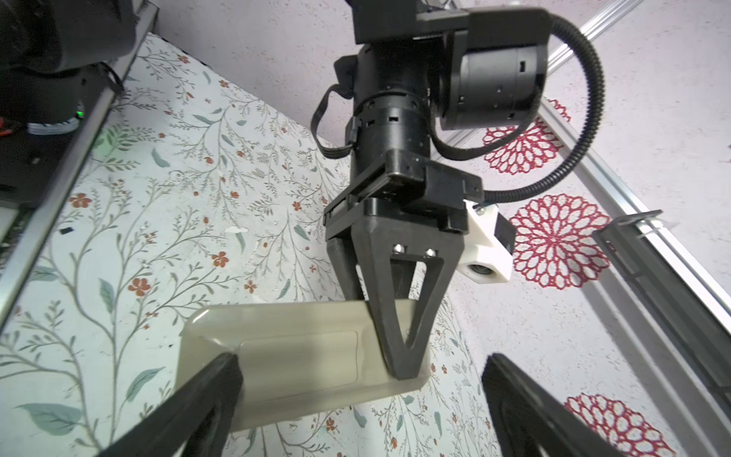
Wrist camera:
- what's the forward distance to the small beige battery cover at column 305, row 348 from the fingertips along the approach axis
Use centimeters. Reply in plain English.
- To be level with the small beige battery cover, the gripper must still advance 1.9 centimetres.
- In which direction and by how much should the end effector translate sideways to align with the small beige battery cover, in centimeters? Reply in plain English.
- Taken left-right from the claw, the small beige battery cover is located 2.5 centimetres to the left.
